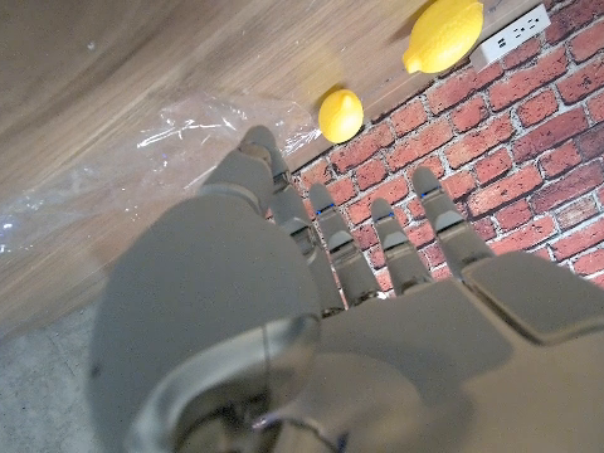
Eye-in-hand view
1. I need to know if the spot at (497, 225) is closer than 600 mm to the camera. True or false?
false
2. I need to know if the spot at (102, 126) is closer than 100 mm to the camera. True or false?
false
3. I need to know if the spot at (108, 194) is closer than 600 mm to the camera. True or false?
true
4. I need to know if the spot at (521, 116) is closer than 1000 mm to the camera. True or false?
true
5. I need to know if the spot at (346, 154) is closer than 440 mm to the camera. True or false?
false
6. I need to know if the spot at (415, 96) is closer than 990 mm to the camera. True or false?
true
